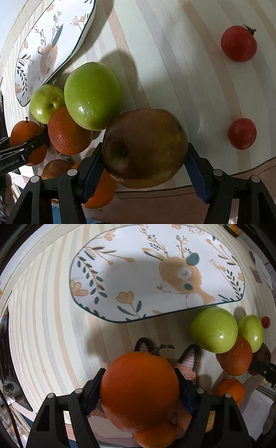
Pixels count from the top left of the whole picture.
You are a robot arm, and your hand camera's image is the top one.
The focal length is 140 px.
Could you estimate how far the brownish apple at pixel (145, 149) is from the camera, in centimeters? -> 7.6
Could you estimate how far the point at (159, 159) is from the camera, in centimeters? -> 7.6
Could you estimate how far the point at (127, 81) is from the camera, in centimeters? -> 13.6
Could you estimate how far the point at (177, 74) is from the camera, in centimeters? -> 11.6
